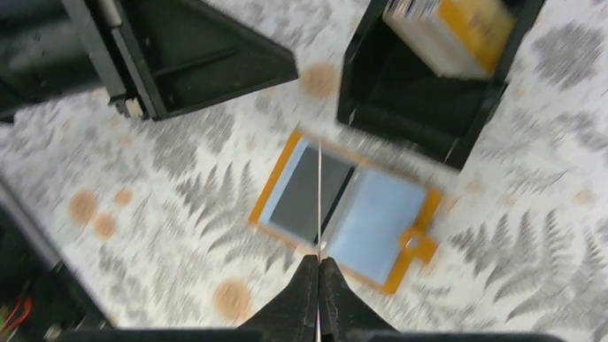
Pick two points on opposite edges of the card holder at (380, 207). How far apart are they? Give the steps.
Physical span ≈ 17.5 cm
Edge pixels: (271, 171), (434, 253)
Span in pixels = √((434 - 271)² + (253 - 171)²) = 182 px
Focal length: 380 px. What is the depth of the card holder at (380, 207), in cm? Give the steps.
Distance from the camera = focal length × physical span / span in pixels = 380 × 17.5 / 182 = 36.5 cm
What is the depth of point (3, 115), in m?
0.228
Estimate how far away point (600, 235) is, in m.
0.316
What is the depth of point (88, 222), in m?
0.432
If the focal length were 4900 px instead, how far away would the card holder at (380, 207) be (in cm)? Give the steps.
Distance from the camera = focal length × physical span / span in pixels = 4900 × 17.5 / 182 = 471.2 cm
